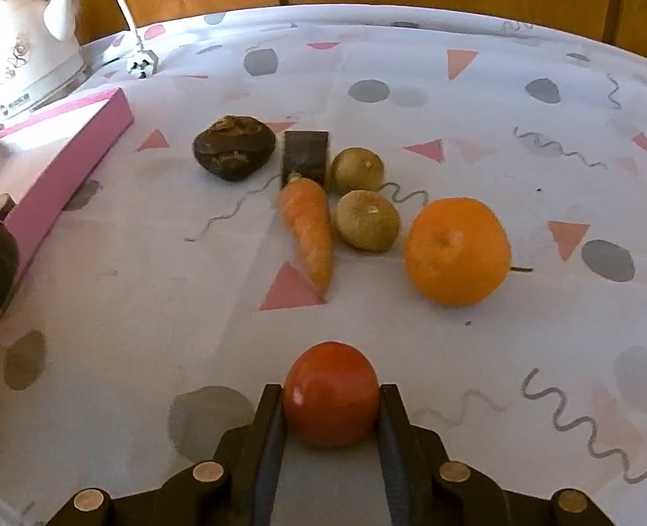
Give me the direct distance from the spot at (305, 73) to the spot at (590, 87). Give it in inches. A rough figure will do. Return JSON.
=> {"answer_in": 9}
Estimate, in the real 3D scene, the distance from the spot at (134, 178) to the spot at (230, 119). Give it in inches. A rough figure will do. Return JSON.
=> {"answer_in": 3}
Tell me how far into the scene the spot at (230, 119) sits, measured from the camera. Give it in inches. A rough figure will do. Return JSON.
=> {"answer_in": 8}
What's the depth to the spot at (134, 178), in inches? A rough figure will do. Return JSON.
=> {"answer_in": 9}
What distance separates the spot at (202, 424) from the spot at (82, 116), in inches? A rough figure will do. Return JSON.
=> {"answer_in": 11}
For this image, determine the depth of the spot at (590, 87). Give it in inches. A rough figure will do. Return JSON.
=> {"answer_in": 10}
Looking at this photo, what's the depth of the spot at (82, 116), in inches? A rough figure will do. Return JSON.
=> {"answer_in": 11}
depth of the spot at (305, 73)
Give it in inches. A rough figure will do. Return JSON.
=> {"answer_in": 12}
